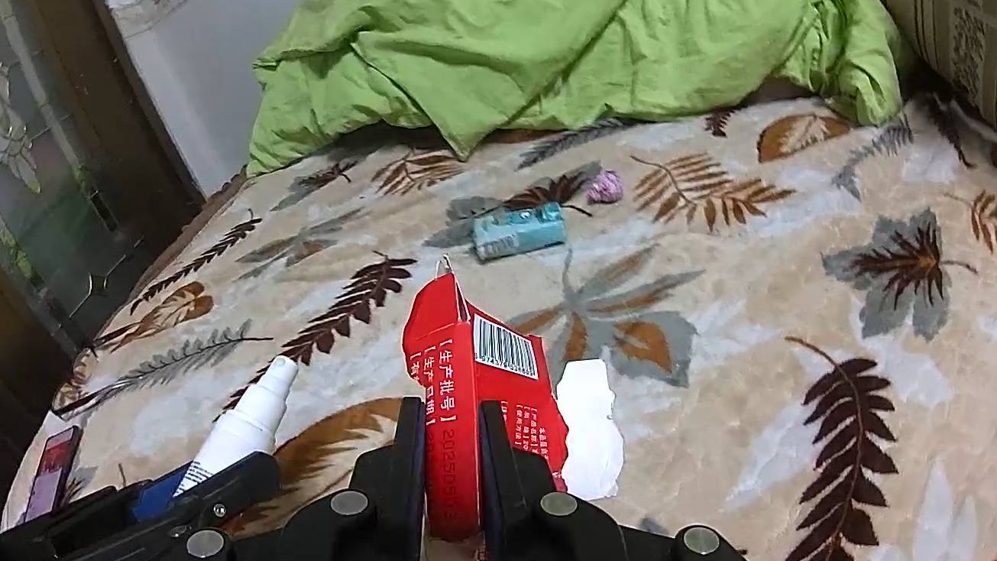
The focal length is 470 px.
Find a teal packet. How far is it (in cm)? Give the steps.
Location: (517, 227)
Edges: (472, 238), (562, 218)
Size in pixels = √((562 - 472)² + (238 - 218)²) = 92 px
Actual size ≈ 7.8 cm
Distance from the camera = focal length · actual size / size in pixels = 470 · 7.8 / 92 = 39.8 cm
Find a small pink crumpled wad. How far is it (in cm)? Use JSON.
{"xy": [605, 186], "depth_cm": 40.5}
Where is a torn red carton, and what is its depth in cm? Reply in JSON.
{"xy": [479, 393], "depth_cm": 11.3}
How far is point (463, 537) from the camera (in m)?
0.094
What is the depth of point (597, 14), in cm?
51.4
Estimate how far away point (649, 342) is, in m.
0.273
